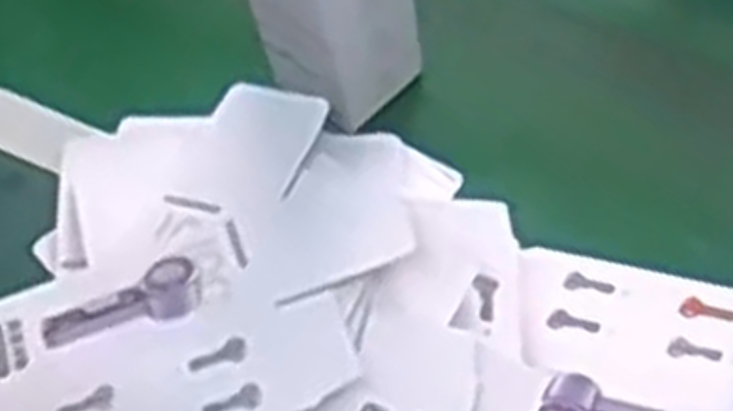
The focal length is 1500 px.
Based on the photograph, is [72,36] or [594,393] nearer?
[594,393]

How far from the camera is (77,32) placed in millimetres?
1131

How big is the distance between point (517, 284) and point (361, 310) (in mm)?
94

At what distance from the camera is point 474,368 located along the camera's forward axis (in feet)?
2.62

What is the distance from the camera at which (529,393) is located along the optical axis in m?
0.80

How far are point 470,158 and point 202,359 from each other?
247mm

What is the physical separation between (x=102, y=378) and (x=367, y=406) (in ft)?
0.46

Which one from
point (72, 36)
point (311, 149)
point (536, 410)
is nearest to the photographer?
point (536, 410)

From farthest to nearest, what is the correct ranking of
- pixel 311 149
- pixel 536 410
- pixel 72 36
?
pixel 72 36, pixel 311 149, pixel 536 410

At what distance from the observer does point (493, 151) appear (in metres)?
0.97

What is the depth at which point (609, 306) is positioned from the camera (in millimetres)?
855

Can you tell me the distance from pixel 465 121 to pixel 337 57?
4.53 inches

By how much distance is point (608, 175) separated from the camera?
0.96 m

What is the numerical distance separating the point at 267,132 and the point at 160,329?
0.14m

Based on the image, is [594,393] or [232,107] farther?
[232,107]

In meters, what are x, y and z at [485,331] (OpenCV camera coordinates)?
(0.065, 0.068, 0.813)

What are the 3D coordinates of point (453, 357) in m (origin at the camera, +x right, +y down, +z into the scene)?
(0.046, 0.081, 0.799)

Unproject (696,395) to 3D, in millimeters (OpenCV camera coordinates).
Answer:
(178, 103, 803)

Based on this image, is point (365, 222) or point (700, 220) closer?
point (365, 222)

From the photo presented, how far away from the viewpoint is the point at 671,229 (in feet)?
3.06

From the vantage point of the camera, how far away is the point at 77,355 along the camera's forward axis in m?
0.82

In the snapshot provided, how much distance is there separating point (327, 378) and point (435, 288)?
0.260 feet

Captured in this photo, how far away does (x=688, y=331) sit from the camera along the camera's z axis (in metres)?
0.83
